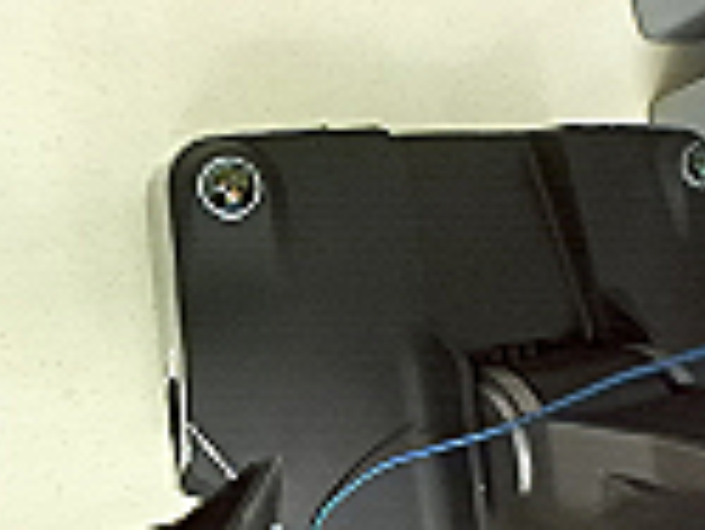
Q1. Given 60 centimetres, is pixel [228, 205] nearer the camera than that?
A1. Yes

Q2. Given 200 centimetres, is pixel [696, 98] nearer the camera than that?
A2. Yes

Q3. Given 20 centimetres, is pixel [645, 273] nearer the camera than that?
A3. No

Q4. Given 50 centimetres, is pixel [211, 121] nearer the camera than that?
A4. No

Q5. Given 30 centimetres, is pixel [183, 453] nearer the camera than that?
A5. No

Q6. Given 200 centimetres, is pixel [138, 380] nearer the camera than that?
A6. Yes

